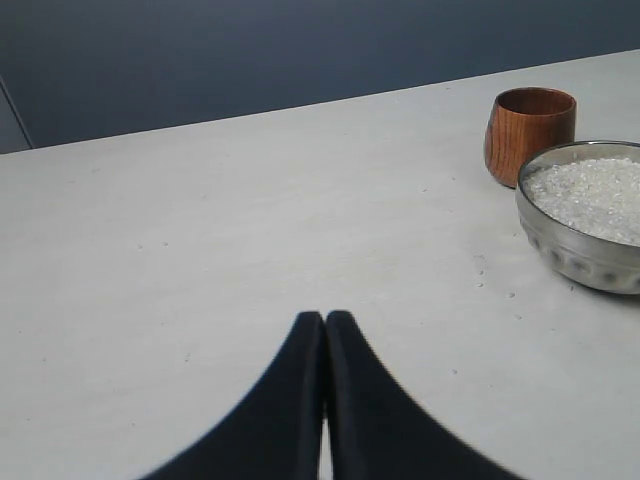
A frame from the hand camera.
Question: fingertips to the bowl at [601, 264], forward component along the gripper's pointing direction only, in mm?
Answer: Looking down the gripper's axis, the fingertips are behind the bowl at [601, 264] by 178 mm.

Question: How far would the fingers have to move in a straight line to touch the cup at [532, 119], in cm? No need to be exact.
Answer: Distance from the claw tips to the cup at [532, 119] is estimated at 37 cm.

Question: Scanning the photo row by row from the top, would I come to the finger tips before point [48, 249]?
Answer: No.

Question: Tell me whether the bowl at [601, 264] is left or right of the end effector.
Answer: To reach the bowl at [601, 264], the hand has to go right.

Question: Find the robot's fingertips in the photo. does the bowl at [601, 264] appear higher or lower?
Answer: The bowl at [601, 264] is higher in the photo.

